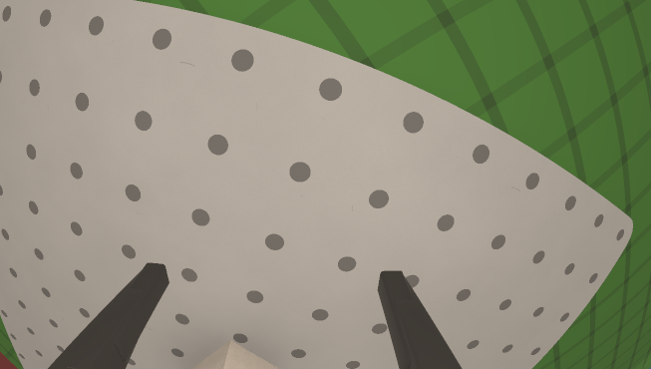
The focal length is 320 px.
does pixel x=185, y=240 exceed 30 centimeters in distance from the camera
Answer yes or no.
No

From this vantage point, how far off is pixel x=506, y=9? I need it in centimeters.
10.5

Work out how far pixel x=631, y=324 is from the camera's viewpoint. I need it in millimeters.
192

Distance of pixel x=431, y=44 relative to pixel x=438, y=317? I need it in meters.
0.137

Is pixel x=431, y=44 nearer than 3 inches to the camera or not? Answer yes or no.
No

